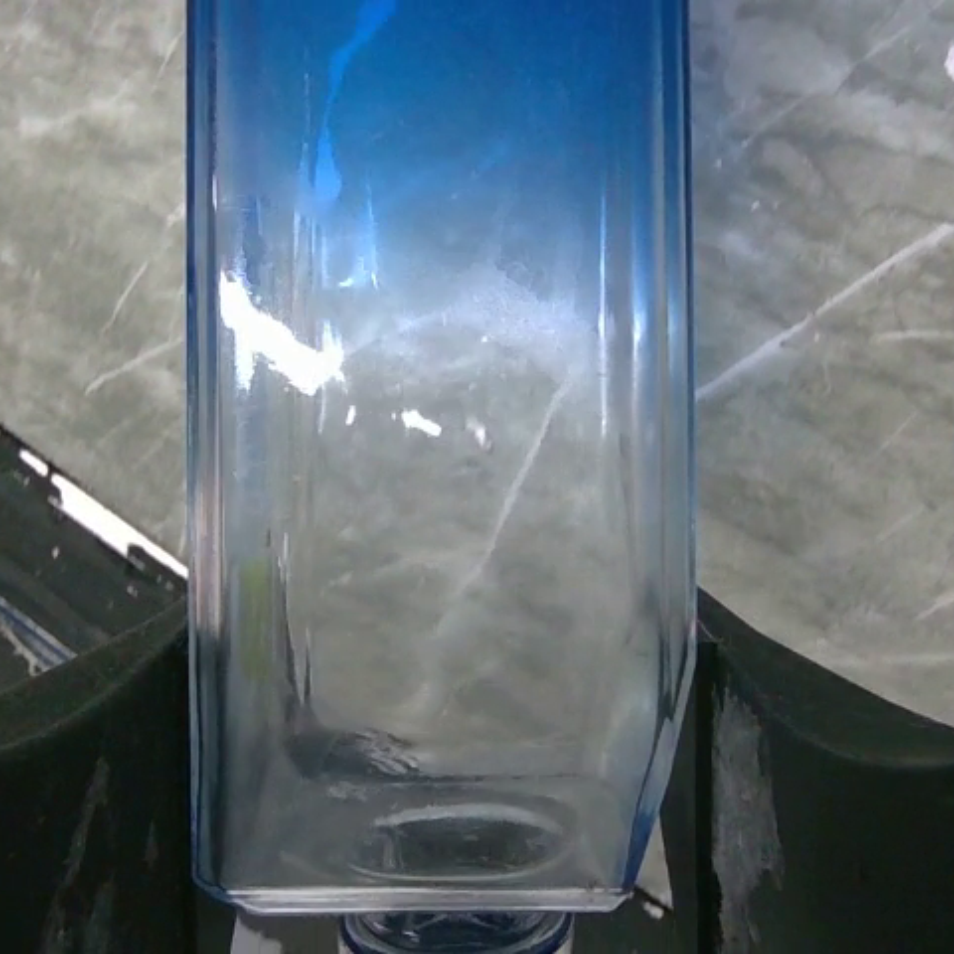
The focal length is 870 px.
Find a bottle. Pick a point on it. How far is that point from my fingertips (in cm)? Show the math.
Where the fingertips would meet: pixel (465, 581), depth ≈ 14.9 cm
Bottle: pixel (444, 356), depth ≈ 10.1 cm
Forward = object depth − fingertip depth = 10.1 − 14.9 = -4.8 cm
Right of the fingertips ≈ -0.1 cm
Down from the fingertips ≈ -3.2 cm
Straight-line distance = √(forward² + right² + down²) = √((-4.8)² + (-0.1)² + (-3.2)²) = 5.8 cm
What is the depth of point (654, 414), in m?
0.10
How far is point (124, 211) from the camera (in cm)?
24.4
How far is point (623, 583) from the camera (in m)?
0.10
